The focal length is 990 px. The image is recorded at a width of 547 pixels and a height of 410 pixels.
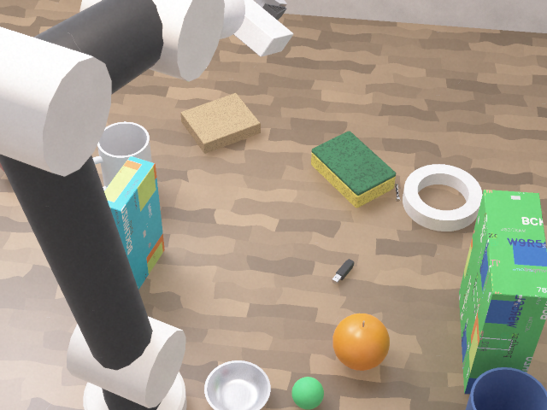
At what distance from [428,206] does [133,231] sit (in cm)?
43.7

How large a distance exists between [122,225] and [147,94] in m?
0.445

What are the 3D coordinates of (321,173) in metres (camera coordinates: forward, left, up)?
(1.505, -0.074, 0.048)

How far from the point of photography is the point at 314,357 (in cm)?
128.3

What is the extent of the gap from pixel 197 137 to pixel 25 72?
823 mm

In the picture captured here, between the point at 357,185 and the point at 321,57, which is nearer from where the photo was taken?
the point at 357,185

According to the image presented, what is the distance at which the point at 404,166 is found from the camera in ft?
5.001

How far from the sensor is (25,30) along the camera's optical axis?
174.6 centimetres

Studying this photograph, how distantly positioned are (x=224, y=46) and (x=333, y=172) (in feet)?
1.250

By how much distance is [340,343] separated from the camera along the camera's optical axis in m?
1.237

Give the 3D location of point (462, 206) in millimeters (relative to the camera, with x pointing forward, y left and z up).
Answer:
(1435, -275, -2)

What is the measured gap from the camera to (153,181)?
1288 mm

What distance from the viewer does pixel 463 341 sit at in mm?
1283

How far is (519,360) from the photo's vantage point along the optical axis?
3.882 ft

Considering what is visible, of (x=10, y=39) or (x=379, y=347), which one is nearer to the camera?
(x=10, y=39)

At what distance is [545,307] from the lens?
3.629 ft

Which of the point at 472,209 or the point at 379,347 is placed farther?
the point at 472,209
